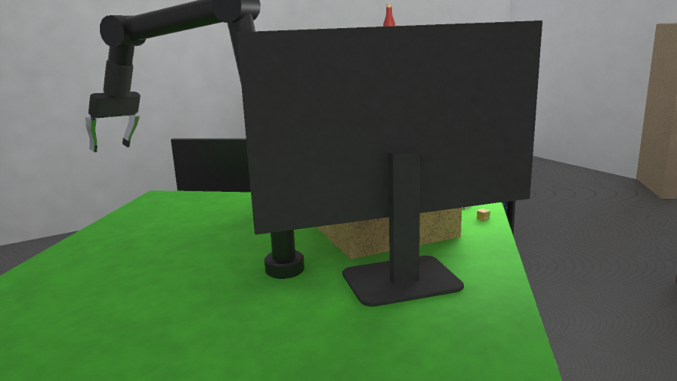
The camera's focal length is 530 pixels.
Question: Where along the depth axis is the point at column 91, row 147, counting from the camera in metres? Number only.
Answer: 1.227

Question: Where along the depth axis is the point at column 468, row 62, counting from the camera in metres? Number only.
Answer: 1.014

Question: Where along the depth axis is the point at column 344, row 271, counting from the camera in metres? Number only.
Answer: 1.145

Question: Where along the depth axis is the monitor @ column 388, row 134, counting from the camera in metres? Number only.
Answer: 1.010

